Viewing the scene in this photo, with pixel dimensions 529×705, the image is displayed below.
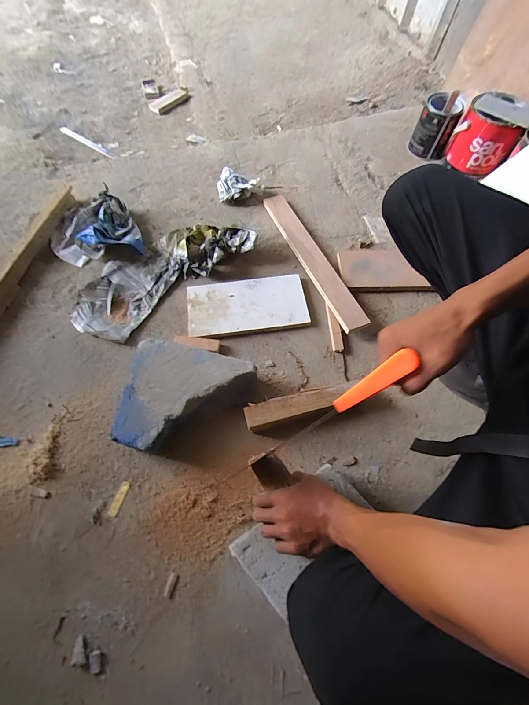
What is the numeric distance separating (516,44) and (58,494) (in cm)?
158.1

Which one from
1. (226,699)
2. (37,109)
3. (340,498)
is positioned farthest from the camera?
(37,109)

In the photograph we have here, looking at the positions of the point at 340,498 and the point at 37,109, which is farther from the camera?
the point at 37,109

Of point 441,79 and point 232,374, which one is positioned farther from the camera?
point 441,79

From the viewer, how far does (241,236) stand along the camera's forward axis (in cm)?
72.5

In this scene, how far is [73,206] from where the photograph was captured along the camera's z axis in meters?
0.796

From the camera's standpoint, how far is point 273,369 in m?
0.642

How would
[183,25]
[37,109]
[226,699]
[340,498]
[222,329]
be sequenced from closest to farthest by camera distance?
[340,498]
[226,699]
[222,329]
[37,109]
[183,25]

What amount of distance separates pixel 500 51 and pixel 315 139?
1.892 feet

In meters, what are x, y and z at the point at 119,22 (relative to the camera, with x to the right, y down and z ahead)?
(-0.647, -1.479, 1.340)

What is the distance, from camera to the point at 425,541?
0.201 meters

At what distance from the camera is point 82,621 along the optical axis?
1.521 feet

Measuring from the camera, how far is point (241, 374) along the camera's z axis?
0.562m

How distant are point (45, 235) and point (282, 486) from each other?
2.712ft

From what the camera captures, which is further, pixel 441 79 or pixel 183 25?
pixel 183 25

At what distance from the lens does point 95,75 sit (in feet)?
3.717

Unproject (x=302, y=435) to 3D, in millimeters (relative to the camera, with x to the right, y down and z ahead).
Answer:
(74, 164, 587)

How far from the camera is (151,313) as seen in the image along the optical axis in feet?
2.267

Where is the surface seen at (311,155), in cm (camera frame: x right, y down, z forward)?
(14.8, -62.2, 94.5)

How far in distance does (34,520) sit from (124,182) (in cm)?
84.4

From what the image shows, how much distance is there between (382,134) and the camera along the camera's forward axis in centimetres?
98.9

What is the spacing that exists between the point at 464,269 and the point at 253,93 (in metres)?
1.176

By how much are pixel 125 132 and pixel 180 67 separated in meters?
0.470
